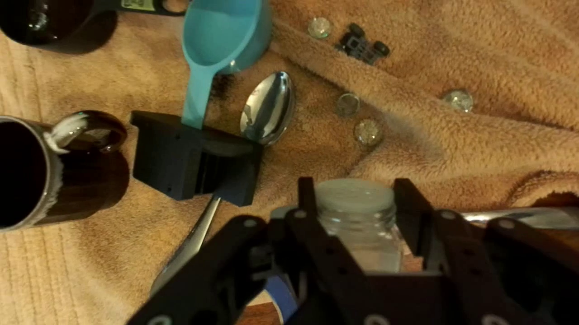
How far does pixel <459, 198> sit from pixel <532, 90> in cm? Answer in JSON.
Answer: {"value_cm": 8.6}
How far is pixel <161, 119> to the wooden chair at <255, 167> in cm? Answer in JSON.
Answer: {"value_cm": null}
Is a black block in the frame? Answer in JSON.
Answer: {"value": true}
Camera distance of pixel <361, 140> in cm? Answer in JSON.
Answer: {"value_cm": 25.6}
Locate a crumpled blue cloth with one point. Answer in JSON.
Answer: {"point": null}
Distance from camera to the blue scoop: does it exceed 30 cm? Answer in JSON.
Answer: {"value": false}
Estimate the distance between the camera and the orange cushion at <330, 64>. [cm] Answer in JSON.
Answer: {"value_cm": null}
